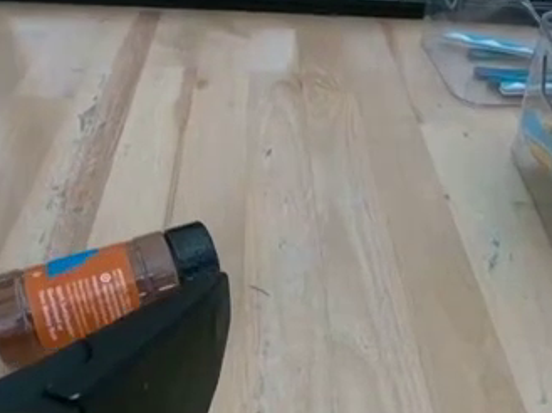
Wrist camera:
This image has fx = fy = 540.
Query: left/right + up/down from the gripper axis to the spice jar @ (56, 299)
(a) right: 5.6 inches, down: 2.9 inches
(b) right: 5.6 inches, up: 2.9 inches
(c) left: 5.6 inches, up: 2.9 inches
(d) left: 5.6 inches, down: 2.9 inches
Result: d
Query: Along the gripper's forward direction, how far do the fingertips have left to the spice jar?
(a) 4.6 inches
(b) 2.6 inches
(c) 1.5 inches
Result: a
